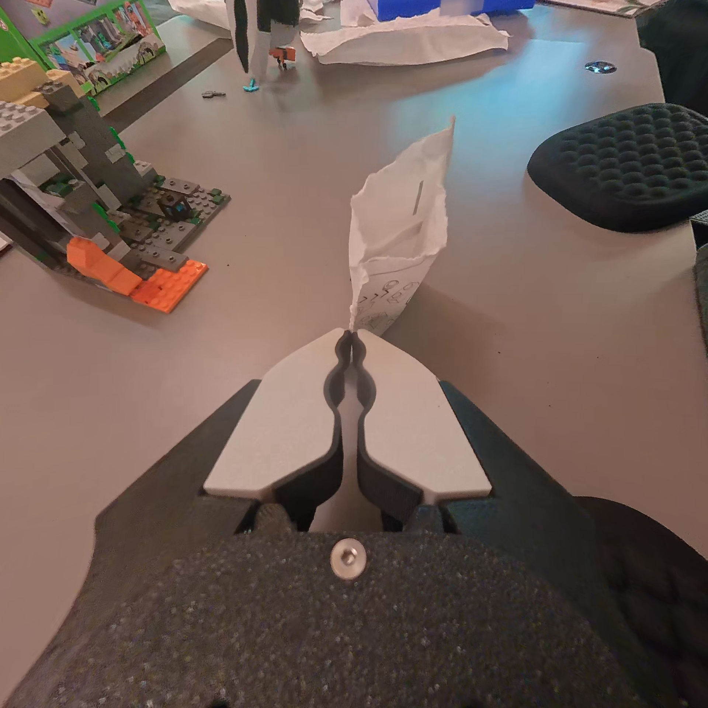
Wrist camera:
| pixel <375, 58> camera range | 37 centimetres |
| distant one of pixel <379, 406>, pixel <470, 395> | Pixel <470, 395> |
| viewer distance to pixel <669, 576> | 12 centimetres |
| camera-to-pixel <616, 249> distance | 22 centimetres |
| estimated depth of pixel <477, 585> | 5 centimetres |
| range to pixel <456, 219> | 25 centimetres |
